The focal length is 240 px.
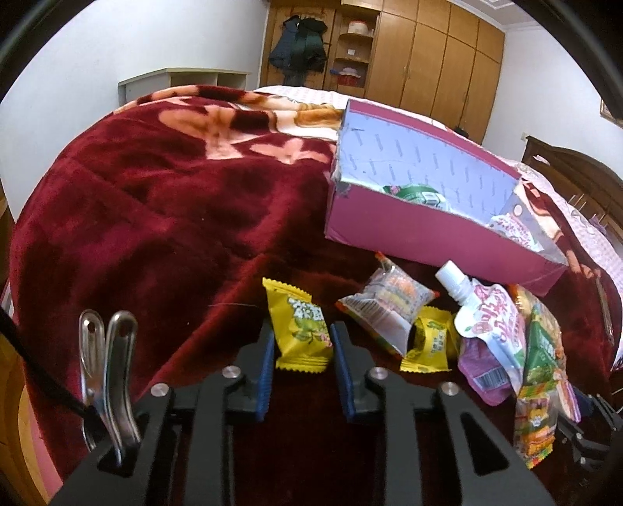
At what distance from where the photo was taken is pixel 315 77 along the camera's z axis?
8.000 feet

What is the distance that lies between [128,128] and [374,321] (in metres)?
0.288

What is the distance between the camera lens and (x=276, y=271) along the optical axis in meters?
0.139

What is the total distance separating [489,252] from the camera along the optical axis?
0.141 metres

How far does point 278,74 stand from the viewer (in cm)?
251.1

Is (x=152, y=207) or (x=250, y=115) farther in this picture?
(x=250, y=115)

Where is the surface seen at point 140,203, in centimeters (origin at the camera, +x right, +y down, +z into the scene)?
(-12.0, -4.7, 14.6)

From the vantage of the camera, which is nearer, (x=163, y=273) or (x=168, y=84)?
(x=163, y=273)

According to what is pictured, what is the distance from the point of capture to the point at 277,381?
0.101 m

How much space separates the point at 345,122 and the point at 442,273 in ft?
0.677

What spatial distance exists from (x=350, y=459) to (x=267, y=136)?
0.375m

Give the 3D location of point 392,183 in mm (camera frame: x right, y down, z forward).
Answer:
(120, -108, 284)

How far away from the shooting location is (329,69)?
2.315 meters

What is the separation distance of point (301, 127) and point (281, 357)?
47.2 centimetres

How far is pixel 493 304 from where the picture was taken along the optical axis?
11.2cm

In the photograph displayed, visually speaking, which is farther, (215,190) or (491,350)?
(215,190)

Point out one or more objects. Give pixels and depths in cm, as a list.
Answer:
- red blanket [156,218]: 14.3 cm
- pink box [409,234]: 14.9 cm

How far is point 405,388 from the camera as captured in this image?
67 millimetres
